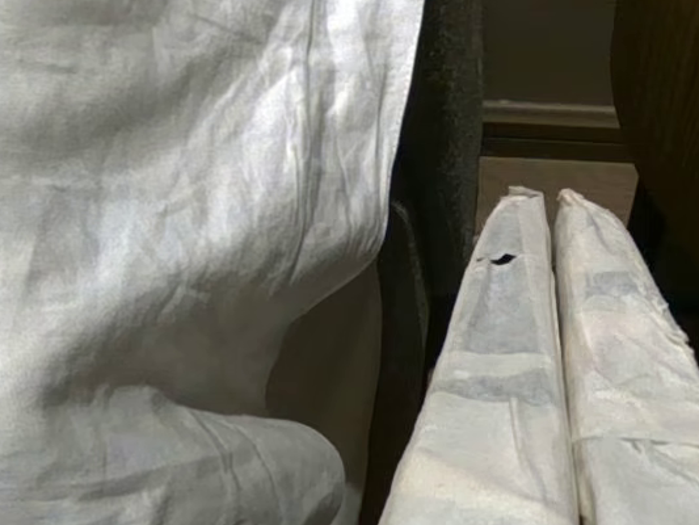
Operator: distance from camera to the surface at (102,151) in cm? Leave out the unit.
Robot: 21.0
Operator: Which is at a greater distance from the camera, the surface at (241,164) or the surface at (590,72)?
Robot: surface at (590,72)
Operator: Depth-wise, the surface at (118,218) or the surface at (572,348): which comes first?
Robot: surface at (572,348)
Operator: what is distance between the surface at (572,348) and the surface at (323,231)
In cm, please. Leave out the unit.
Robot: 16.8
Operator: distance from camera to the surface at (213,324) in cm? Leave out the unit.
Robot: 22.6
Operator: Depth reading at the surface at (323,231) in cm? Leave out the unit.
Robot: 25.6
